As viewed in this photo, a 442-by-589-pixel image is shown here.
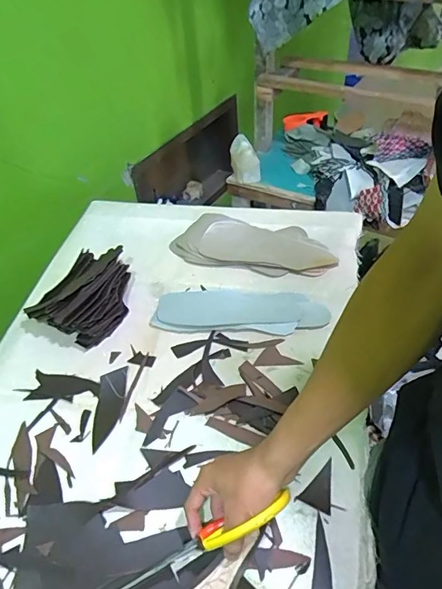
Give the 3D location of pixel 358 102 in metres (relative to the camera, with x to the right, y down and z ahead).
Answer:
(0.416, -0.581, 1.323)

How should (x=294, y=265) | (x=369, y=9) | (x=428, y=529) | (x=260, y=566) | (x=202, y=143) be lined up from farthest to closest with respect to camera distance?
(x=202, y=143), (x=369, y=9), (x=294, y=265), (x=260, y=566), (x=428, y=529)

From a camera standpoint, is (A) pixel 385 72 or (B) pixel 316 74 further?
(B) pixel 316 74

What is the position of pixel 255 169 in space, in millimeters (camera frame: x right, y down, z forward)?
(95, -342, 1199)

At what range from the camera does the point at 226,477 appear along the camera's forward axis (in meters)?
0.466

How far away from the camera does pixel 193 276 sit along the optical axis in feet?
2.731

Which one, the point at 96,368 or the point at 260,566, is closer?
the point at 260,566

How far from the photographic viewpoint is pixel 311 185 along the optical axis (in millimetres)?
1215

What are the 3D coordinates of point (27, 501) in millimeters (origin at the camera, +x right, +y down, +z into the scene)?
(-247, 265, 562)

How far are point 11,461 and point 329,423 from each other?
0.438 m

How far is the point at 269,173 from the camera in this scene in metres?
1.259

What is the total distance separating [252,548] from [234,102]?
158.2 centimetres

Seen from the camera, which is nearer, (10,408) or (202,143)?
(10,408)

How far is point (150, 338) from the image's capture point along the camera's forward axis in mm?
733

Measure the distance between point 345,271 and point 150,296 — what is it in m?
0.364

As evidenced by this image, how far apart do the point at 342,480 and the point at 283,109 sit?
1.334 metres

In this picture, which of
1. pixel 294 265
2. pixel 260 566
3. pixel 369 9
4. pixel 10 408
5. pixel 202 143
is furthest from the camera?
pixel 202 143

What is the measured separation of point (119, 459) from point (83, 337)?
0.696ft

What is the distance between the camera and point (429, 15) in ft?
3.619

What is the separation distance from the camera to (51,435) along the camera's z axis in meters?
0.624

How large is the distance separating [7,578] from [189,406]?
29.1 centimetres

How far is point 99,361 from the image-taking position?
70.7 cm

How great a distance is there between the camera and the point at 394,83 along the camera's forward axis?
3.384ft
